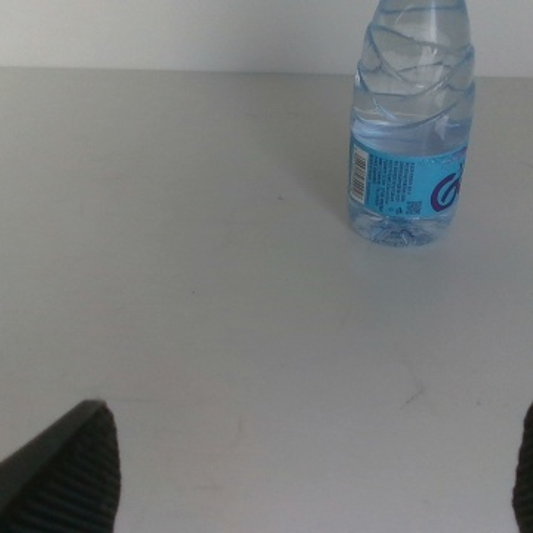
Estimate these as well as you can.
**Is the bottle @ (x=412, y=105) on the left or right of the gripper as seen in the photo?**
Right.

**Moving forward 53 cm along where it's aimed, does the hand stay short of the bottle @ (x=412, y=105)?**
No.

